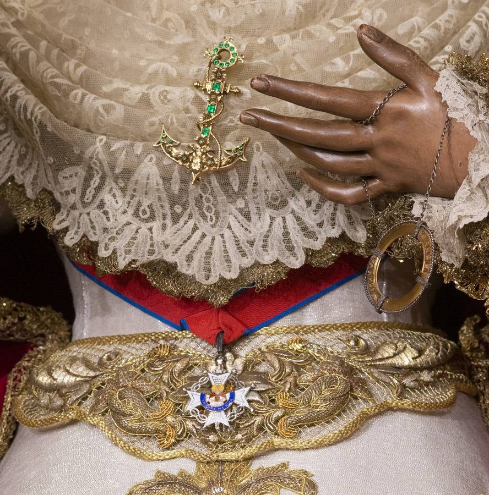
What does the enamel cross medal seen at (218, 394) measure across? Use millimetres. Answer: Probably around 48 millimetres.
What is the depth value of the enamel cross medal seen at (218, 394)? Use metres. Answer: The camera is 0.845 metres from the enamel cross medal seen at (218, 394).
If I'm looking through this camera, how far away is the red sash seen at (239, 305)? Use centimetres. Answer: The red sash seen at (239, 305) sits about 89.8 centimetres away.
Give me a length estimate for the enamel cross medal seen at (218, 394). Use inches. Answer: Around 2.8 inches long.
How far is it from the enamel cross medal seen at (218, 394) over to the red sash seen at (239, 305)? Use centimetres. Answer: Close to 8.7 centimetres.
